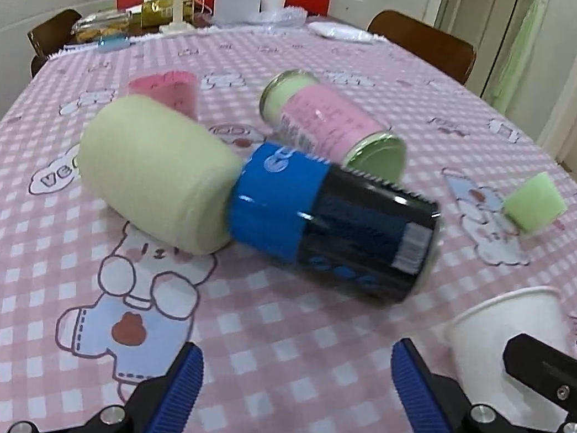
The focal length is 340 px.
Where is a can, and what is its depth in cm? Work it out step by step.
Location: (340, 222)
Edge pixels: (236, 182), (435, 260)
Apparent size = √((435 - 236)² + (260 - 182)²) = 214 px
Real size ≈ 11.1 cm
Distance from the camera = focal length · real size / apparent size = 340 · 11.1 / 214 = 17.6 cm
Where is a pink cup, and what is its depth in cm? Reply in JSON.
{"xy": [174, 90], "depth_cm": 23.2}
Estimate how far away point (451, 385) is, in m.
0.086
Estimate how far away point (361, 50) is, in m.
0.619
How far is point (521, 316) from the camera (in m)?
0.131
